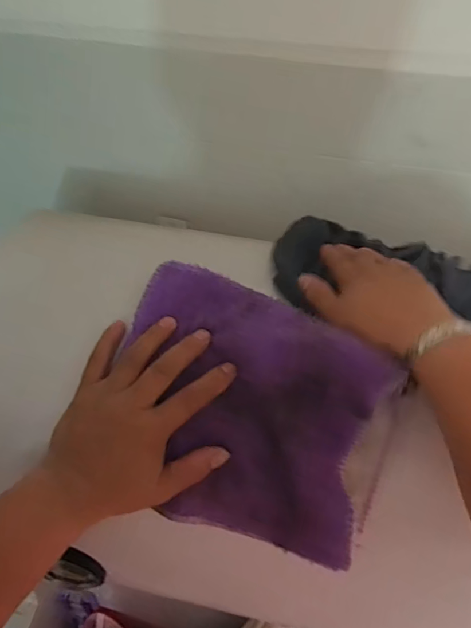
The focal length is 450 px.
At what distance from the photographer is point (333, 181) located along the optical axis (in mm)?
643

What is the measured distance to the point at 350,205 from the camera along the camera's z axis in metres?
0.653

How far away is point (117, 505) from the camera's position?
0.299 metres

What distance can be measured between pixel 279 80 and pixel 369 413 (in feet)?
1.509

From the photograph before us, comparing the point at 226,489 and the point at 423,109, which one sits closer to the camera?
the point at 226,489

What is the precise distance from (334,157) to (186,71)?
0.760 feet

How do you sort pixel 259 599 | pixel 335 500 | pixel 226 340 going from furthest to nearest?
1. pixel 259 599
2. pixel 226 340
3. pixel 335 500

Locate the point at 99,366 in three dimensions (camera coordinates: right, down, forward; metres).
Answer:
(-0.100, 0.038, 0.325)

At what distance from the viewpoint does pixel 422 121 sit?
0.607m

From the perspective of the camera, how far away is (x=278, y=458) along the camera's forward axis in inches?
12.30

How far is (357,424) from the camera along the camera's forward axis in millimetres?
303

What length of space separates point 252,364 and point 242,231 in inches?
13.99

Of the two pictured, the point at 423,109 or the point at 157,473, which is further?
the point at 423,109

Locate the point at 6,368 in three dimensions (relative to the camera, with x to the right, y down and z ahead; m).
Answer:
(-0.214, 0.050, 0.404)

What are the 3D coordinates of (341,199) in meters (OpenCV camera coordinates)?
(0.149, -0.163, 0.652)

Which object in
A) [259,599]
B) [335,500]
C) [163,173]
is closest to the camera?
[335,500]

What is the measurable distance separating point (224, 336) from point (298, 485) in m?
0.116

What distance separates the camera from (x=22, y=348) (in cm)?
41.5

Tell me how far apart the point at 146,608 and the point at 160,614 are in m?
0.052

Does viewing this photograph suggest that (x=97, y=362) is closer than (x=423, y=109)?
Yes

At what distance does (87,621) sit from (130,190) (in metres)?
1.609

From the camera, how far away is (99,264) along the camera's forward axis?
19.41 inches

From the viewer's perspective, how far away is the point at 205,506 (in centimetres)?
32.5
